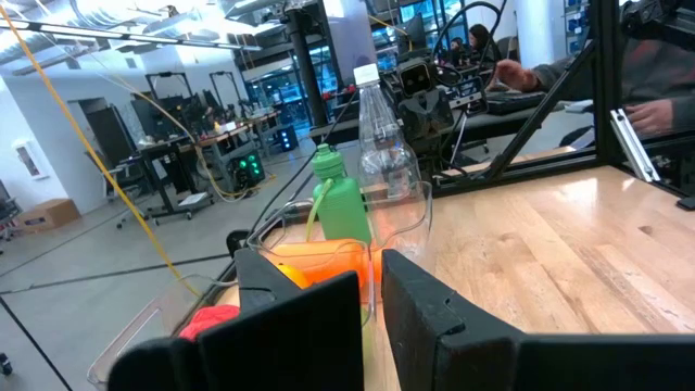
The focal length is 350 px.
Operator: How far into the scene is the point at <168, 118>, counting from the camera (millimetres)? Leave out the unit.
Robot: 4276
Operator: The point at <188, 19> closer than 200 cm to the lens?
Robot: Nope.
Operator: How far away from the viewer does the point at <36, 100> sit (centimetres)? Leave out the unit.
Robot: 473.9
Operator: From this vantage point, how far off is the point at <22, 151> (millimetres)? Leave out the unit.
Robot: 4733
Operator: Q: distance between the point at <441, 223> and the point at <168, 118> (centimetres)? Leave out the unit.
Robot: 447.3
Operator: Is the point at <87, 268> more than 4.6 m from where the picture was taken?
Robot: Nope.
